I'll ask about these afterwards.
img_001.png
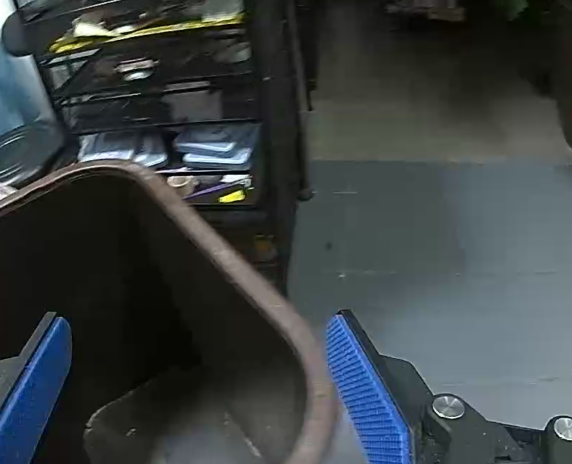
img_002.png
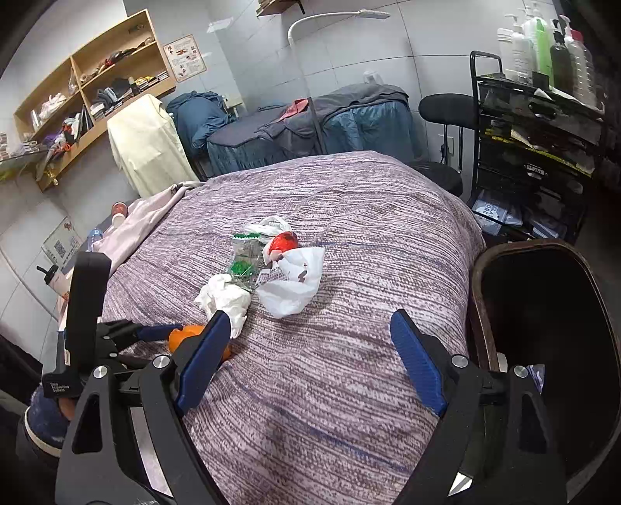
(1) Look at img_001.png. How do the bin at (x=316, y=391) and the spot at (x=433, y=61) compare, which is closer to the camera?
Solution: the bin at (x=316, y=391)
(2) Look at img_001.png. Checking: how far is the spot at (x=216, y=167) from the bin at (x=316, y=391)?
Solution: 497 millimetres
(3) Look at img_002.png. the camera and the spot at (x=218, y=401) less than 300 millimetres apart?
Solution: yes
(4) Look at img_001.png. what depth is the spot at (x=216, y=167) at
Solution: 644 millimetres
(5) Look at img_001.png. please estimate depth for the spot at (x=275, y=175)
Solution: 703 millimetres
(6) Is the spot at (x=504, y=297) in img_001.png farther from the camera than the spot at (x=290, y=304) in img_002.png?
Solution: yes
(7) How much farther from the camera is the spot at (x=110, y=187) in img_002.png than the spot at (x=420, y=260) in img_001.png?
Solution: 364 millimetres
